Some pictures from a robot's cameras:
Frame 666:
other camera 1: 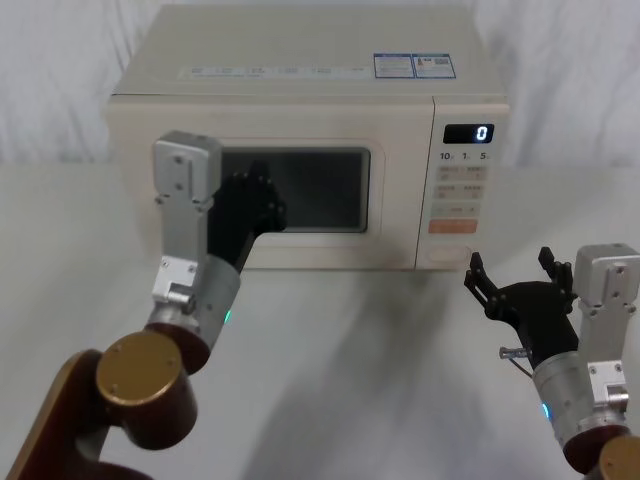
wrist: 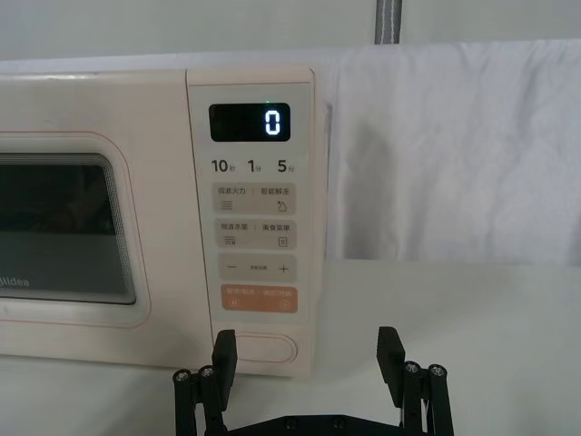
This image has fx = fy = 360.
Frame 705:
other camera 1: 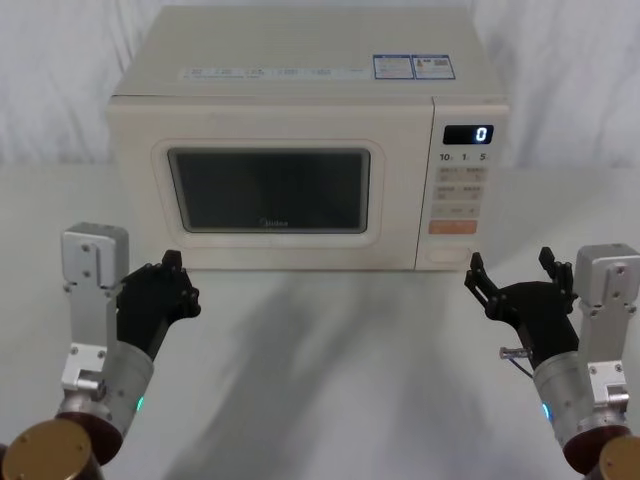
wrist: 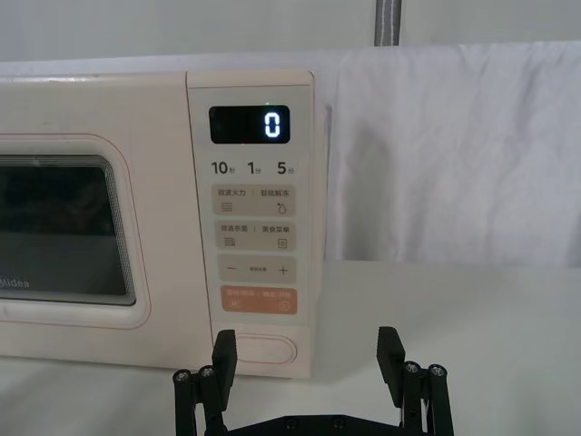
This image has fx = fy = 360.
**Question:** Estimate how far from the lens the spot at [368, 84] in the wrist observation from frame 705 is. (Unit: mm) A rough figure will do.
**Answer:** Approx. 531 millimetres.

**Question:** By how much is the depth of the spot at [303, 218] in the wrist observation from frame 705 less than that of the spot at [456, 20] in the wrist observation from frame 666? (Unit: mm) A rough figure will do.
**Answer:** 344 millimetres.

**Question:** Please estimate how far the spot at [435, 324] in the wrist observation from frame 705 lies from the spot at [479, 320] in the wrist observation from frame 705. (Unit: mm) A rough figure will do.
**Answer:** Approx. 53 millimetres.

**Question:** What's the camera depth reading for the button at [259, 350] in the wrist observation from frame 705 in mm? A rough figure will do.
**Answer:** Approx. 291 millimetres.

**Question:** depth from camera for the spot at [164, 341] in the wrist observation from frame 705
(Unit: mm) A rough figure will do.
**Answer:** Approx. 300 millimetres.

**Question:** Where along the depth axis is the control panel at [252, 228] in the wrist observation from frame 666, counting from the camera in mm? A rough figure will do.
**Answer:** Approx. 254 millimetres.

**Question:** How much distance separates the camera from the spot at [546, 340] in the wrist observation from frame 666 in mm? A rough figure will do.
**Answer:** Approx. 359 millimetres.

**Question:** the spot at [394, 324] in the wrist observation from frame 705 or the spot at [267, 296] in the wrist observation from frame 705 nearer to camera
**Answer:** The spot at [267, 296] in the wrist observation from frame 705.

